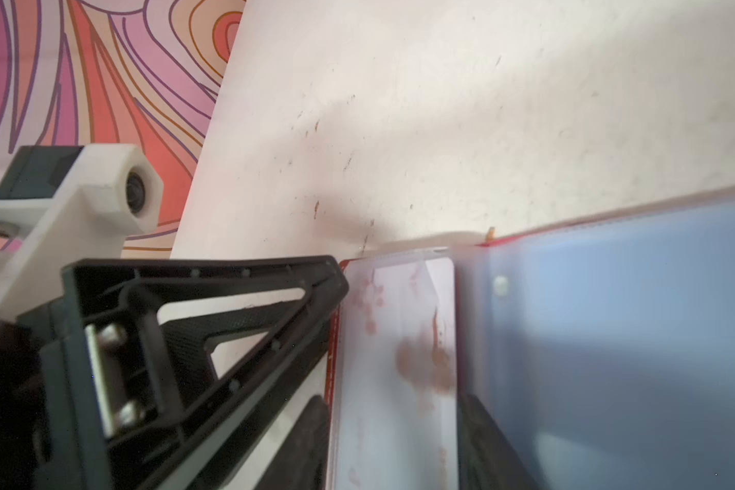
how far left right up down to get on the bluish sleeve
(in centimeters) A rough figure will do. right 7, up 3
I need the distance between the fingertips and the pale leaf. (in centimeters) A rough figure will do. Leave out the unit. 3
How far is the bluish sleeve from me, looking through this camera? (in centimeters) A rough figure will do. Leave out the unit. 8
